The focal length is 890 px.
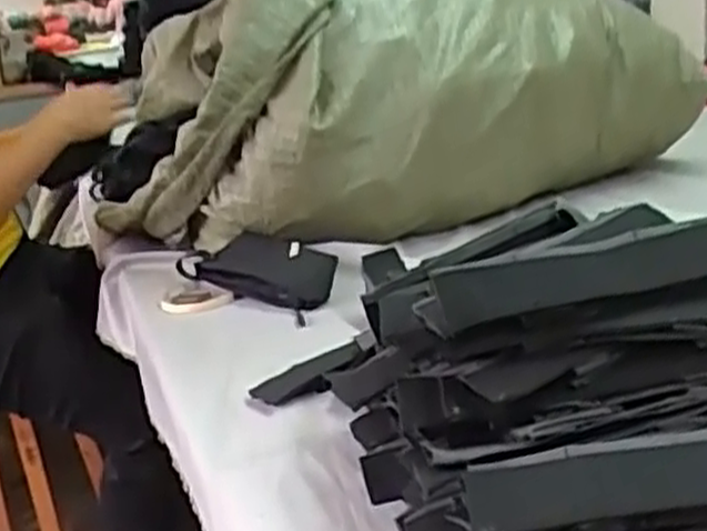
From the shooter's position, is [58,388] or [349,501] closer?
[349,501]

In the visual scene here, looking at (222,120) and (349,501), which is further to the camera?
(222,120)

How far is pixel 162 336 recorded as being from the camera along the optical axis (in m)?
1.036

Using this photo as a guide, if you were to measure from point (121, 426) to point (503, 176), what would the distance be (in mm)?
651

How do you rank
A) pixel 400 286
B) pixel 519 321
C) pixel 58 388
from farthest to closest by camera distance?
1. pixel 58 388
2. pixel 400 286
3. pixel 519 321

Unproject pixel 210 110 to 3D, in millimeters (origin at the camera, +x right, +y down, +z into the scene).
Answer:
(-189, -204, 1169)

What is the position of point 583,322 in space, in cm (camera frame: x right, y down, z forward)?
(13.2, 3.3, 50.9)

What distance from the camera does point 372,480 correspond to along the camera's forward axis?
23.68 inches

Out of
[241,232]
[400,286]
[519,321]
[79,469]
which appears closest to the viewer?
[519,321]

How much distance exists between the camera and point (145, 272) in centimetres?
120.0

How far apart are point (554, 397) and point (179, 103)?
4.948ft

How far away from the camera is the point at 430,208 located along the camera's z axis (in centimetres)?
121.6

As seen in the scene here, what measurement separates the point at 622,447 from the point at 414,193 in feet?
2.436

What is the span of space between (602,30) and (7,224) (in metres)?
0.934

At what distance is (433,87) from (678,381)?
30.87 inches

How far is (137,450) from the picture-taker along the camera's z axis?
125.8 cm

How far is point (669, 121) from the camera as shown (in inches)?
52.86

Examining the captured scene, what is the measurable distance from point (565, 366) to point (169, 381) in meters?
0.616

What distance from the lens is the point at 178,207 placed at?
117.7 centimetres

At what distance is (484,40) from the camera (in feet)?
4.114

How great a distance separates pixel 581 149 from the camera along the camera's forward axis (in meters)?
1.329

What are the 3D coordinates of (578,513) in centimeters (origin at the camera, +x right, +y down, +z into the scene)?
(11.0, 12.2, 43.5)

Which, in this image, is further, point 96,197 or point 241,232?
point 96,197
